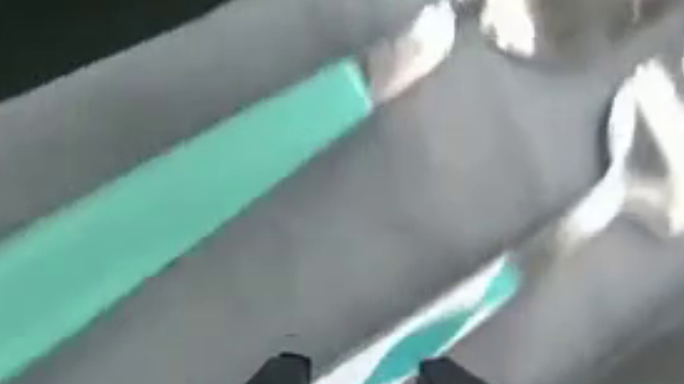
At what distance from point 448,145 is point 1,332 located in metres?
0.085

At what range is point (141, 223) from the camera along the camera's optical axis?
132mm

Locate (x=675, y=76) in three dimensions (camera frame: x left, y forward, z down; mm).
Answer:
(-65, 164, -22)

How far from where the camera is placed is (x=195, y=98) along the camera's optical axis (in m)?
0.143

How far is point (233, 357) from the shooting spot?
139mm

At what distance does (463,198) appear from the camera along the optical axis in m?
0.154

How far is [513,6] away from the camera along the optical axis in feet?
0.517

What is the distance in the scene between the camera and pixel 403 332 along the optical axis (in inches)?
5.84

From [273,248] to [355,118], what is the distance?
0.027 metres

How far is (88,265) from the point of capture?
13.0 cm

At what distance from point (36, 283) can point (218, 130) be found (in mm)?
39

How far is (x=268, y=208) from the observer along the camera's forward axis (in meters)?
0.142

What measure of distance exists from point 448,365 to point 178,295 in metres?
0.055

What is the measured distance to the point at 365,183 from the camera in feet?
0.485

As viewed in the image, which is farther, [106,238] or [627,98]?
[627,98]

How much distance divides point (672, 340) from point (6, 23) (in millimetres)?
140

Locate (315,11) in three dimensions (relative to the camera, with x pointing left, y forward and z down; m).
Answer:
(0.005, 0.149, -0.032)

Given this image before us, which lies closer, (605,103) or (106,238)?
(106,238)

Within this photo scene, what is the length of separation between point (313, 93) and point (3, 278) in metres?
0.060

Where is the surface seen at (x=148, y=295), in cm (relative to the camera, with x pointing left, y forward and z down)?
(3.3, 13.5, 1.8)
